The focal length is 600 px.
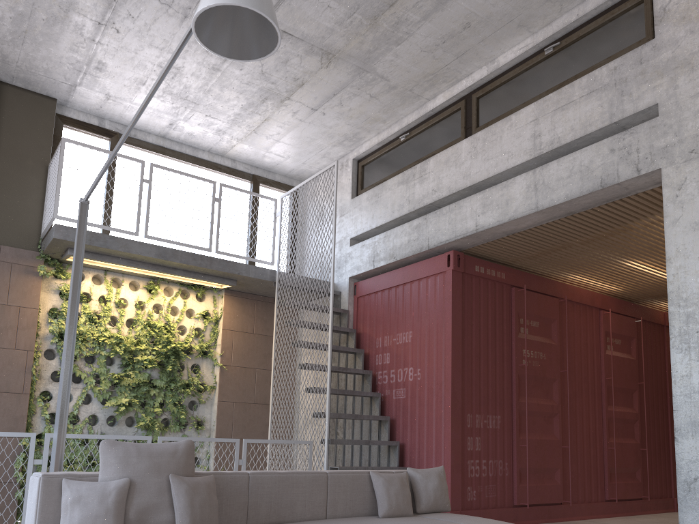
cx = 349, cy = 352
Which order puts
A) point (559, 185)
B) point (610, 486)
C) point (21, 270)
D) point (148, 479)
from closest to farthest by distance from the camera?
point (148, 479), point (559, 185), point (21, 270), point (610, 486)

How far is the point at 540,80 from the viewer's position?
602 centimetres

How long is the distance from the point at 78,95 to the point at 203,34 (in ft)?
17.4

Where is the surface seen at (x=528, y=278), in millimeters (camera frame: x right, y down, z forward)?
(2262, -927, 7555)

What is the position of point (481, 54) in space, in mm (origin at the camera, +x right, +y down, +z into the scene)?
(1406, -3164, 6370)

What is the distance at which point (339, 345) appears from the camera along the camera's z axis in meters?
8.26

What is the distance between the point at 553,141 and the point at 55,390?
20.3ft

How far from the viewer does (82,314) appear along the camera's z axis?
294 inches

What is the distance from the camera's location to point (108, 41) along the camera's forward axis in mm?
6343

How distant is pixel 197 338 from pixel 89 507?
17.4 ft

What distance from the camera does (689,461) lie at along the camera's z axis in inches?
172

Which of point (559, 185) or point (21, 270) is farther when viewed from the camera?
point (21, 270)

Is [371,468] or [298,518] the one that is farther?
[371,468]

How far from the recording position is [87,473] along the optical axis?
3.39 metres

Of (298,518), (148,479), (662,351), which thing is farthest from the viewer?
(662,351)

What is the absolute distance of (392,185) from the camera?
769cm

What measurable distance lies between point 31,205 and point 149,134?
1.94 m

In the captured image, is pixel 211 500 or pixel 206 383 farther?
pixel 206 383

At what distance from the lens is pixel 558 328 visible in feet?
25.6

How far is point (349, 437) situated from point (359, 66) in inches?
176

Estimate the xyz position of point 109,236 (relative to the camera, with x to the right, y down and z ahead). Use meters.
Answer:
(-2.72, -1.32, 6.80)

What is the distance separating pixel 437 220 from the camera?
691 cm

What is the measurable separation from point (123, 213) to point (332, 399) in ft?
12.2
